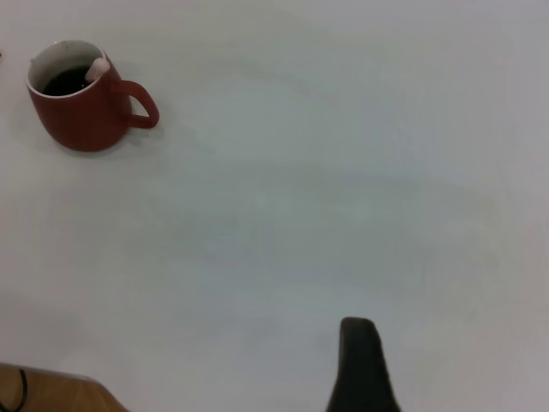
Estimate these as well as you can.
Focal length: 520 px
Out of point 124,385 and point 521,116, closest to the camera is point 124,385.
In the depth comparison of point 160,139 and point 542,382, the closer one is point 542,382.
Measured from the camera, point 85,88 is 514 mm away.
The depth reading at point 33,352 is 481 mm.
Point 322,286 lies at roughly 508 mm from the camera.
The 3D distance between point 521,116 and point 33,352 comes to 574 mm.
